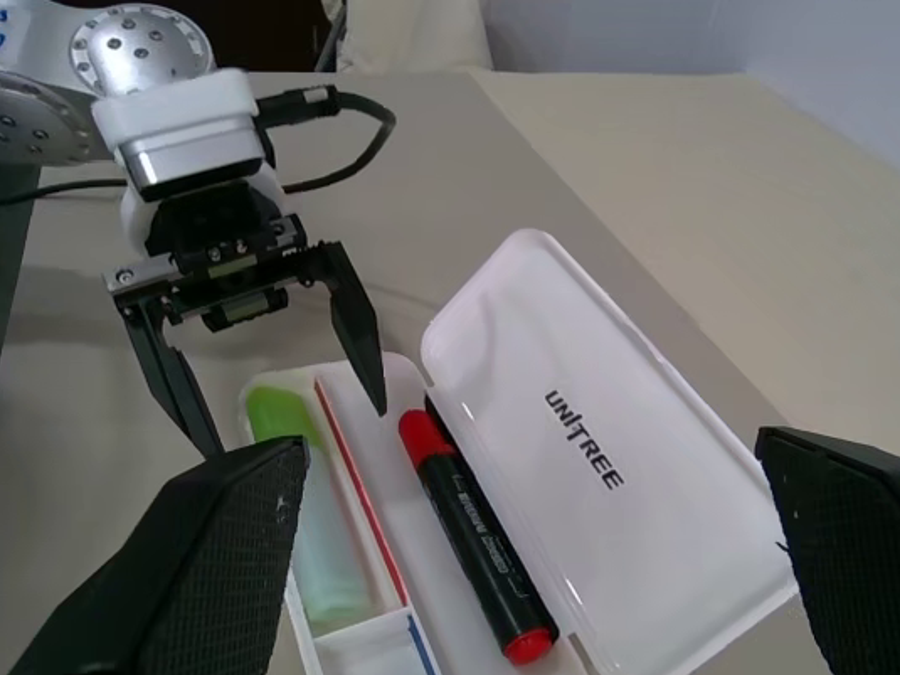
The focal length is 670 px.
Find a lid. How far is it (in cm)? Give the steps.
Position in the image: (635, 509)
Opposite edges: (504, 523), (692, 389)
Apparent size = √((692 − 504)² + (523 − 389)²) = 231 px
Real size ≈ 9.2 cm
Depth = focal length × real size / apparent size = 670 × 9.2 / 231 = 26.7 cm
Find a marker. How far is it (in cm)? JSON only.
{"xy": [518, 618], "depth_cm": 24.0}
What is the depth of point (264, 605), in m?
0.08
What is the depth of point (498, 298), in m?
0.31
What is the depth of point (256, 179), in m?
0.25
